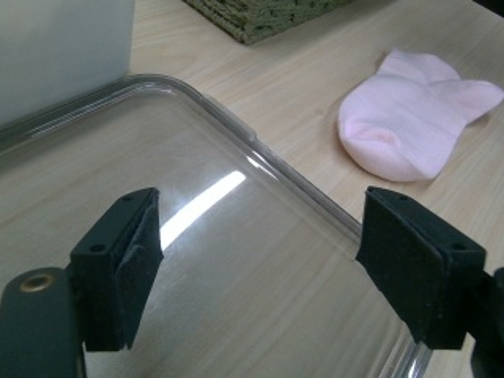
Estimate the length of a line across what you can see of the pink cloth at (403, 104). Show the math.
Physical span ≈ 7.7 cm
Endpoints: (373, 78), (453, 147)
Span in pixels = √((453 - 373)² + (147 - 78)²) = 106 px
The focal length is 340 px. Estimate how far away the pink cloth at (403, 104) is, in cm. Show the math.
Depth = focal length × physical span / span in pixels = 340 × 7.7 / 106 = 24.7 cm
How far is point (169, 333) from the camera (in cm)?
13.1
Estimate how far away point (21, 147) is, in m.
0.162
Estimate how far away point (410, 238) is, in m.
0.065
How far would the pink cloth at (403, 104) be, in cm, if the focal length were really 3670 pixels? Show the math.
Depth = focal length × physical span / span in pixels = 3670 × 7.7 / 106 = 266.6 cm
